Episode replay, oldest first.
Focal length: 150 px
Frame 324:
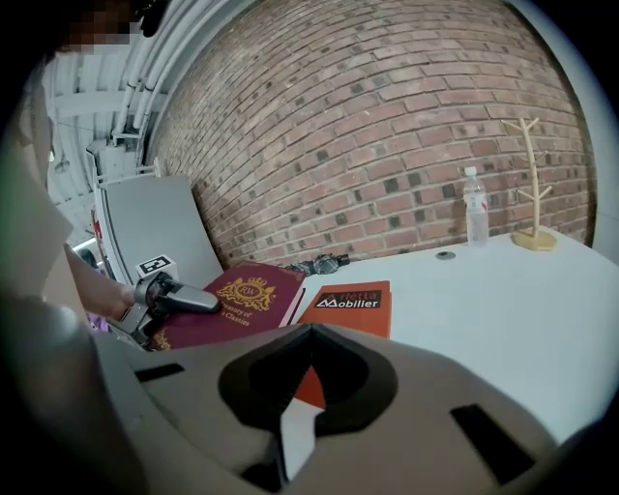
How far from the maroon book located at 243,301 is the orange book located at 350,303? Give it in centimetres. 19.6 cm.
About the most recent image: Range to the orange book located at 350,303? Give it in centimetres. 27.6 cm.
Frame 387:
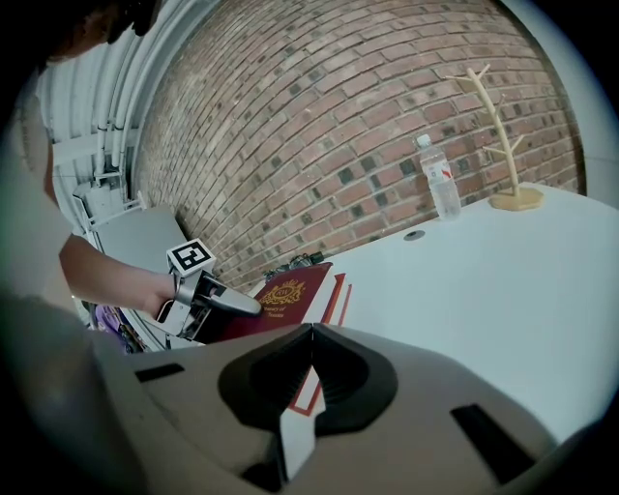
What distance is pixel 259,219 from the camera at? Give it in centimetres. 60.4 cm.
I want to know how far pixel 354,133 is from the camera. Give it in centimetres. 35.7 cm.
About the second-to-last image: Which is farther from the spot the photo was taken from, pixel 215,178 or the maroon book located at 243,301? Pixel 215,178.
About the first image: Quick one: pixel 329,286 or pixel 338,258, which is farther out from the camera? Pixel 338,258.
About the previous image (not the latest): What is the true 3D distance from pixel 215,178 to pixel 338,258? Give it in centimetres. 80.5 cm.
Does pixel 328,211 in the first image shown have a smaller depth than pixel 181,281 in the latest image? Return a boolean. False
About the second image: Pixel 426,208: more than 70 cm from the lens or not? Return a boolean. False
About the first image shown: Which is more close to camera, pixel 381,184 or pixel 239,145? Pixel 381,184.
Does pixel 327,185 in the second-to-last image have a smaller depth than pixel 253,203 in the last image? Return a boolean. True
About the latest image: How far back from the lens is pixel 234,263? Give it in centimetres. 79.7 cm.
